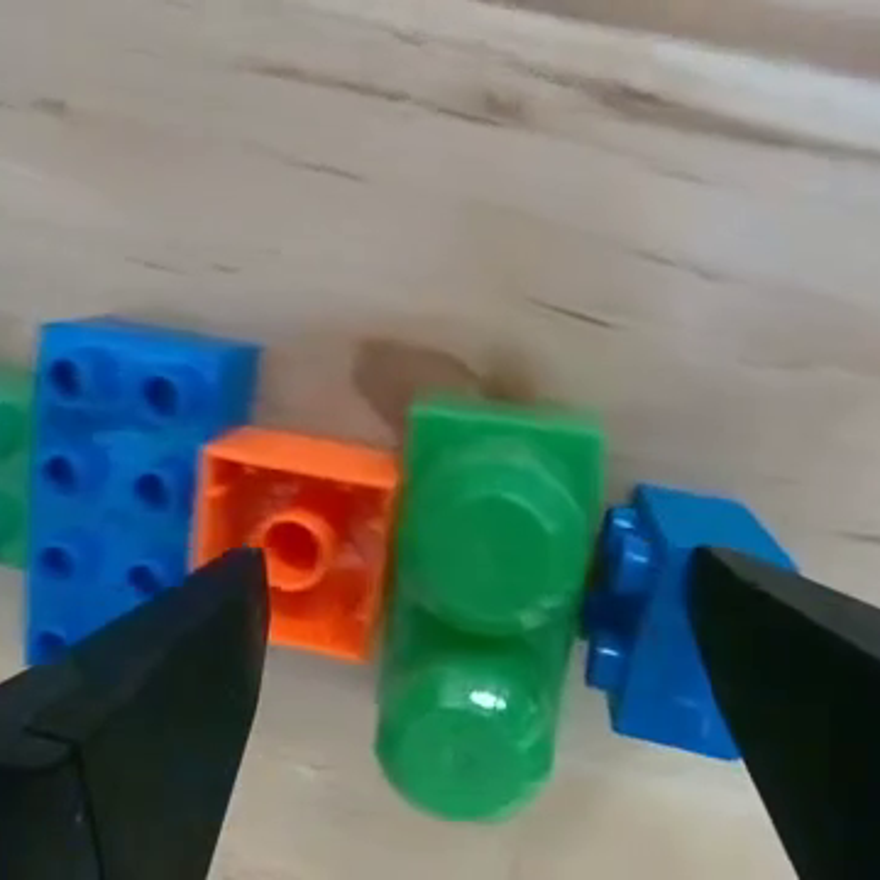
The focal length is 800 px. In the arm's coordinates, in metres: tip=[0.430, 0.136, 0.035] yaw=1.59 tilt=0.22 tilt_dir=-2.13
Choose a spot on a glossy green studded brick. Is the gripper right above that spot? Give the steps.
Glossy green studded brick: pixel (490, 600)
Spot straight below the gripper: (494, 560)
Gap right in the image ≈ 0.000 m
Gap up in the image ≈ -0.006 m
Image right, in the arm's axes = (cos(yaw), sin(yaw)) = (cos(1.59), sin(1.59)) = (-0.019, 1.000)
Image up, in the arm's axes = (-sin(yaw), cos(yaw)) = (-1.000, -0.019)
Move = gap right × image right + gap up × image up = 0.000 × (-0.019, 1.000) + (-0.006) × (-1.000, -0.019) = (0.006, 0.000) m
Goal = tip + move = (0.430, 0.136) + (0.006, 0.000) = (0.436, 0.136) m
Distance to move = √(0.006² + 0.000²) = 0.006 m
Lined up (within 0.02 m)? 0.006 < 0.02, so yes
